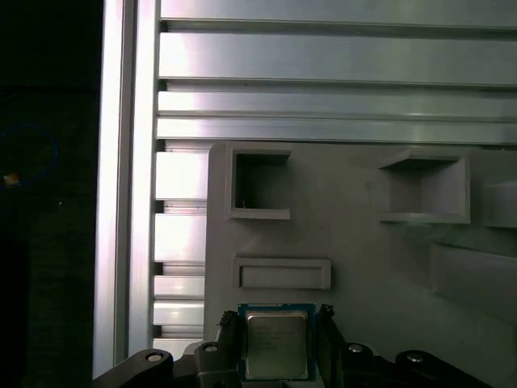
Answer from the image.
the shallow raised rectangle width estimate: 0.019 metres.
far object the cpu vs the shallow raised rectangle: The shallow raised rectangle.
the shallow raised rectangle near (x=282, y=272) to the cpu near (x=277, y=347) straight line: 0.049 metres.
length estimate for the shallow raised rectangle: 0.055 metres.
